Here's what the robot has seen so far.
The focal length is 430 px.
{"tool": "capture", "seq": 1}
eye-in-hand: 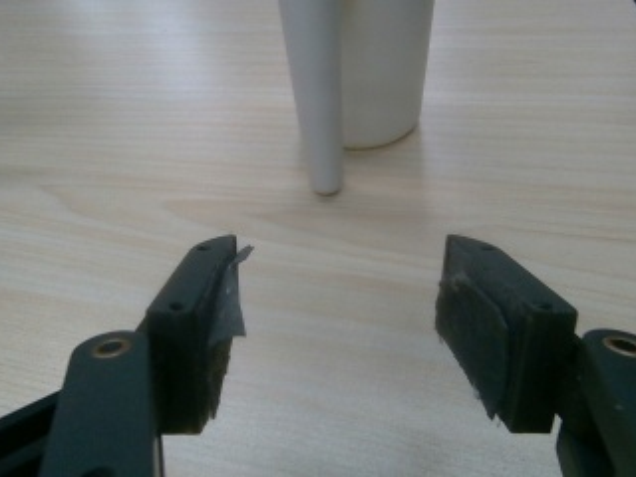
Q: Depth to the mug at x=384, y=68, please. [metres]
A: Looks like 0.207 metres.
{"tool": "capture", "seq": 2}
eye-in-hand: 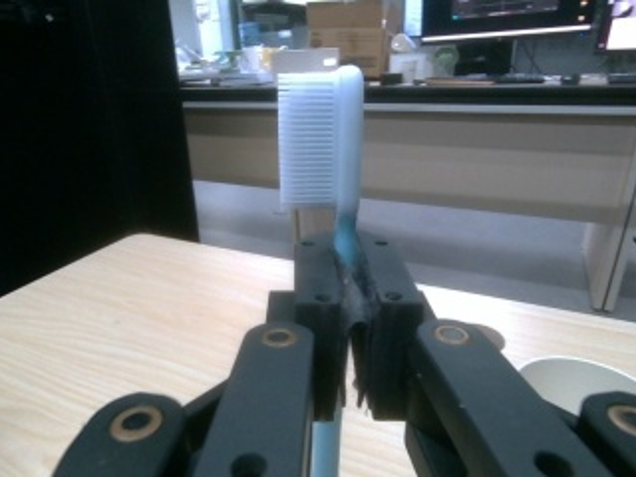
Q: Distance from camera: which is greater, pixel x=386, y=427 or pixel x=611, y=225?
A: The farther one is pixel x=611, y=225.
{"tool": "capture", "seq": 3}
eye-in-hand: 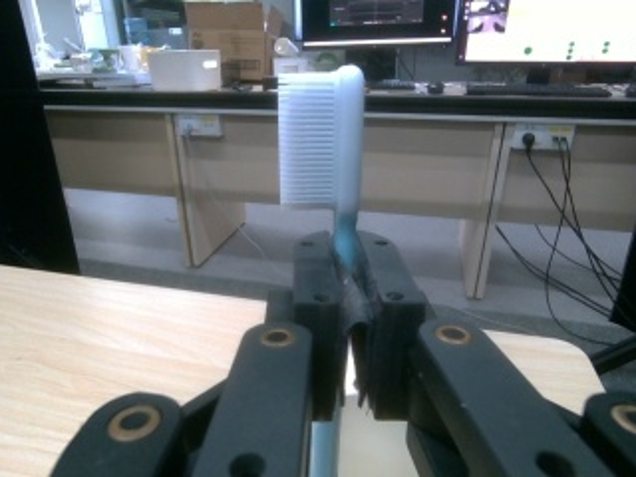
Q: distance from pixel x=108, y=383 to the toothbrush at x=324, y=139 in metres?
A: Looks like 0.370 metres.
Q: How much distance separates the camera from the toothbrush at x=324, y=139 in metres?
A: Around 0.092 metres.
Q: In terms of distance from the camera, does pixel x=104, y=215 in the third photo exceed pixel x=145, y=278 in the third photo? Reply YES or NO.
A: YES
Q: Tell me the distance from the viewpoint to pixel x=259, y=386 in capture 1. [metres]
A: About 0.153 metres from the camera.
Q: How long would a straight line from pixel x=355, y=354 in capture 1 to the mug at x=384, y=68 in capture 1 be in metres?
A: approx 0.134 metres
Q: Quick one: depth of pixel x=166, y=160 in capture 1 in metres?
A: That's 0.252 metres.
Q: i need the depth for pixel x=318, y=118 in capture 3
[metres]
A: Around 0.090 metres.
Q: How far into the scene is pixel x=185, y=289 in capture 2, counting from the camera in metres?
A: I'd say 0.520 metres.
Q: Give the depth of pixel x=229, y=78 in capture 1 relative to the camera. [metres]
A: Depth: 0.318 metres.
